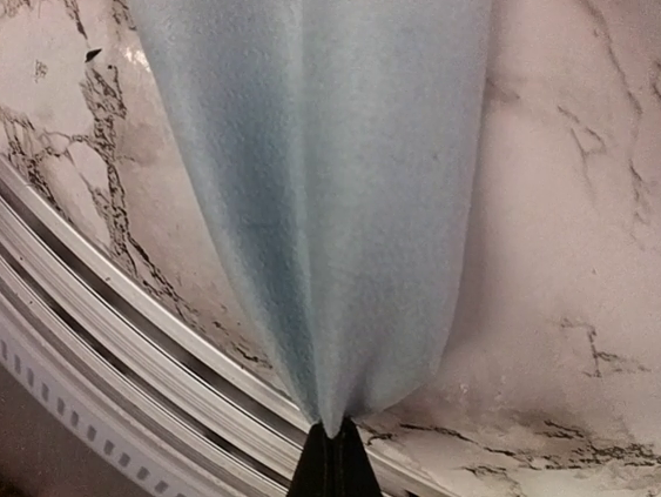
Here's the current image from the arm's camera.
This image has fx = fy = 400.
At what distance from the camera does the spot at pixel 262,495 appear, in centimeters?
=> 14.1
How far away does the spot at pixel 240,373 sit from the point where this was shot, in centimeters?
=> 11.4
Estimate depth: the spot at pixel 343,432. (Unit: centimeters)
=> 8.7
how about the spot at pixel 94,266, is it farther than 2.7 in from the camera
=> Yes.
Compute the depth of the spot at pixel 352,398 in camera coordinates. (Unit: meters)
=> 0.100
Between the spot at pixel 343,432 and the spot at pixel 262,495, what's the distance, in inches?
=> 3.3
